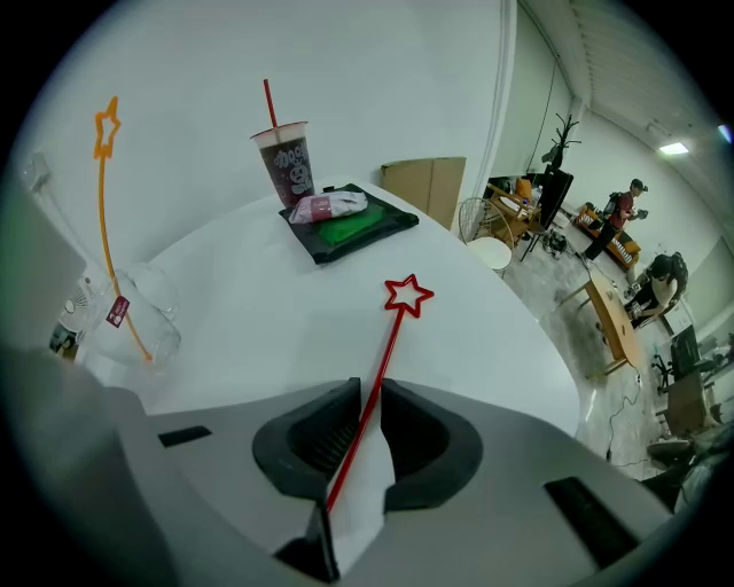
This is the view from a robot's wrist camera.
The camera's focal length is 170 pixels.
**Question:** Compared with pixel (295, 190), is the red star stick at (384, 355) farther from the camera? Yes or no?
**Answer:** no

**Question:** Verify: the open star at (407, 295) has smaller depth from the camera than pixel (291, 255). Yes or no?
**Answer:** yes

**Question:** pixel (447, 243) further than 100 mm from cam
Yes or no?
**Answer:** yes

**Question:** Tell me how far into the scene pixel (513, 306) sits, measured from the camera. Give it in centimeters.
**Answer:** 13.9

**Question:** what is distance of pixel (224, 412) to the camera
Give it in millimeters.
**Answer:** 102

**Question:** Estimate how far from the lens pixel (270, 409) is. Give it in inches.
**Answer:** 4.3

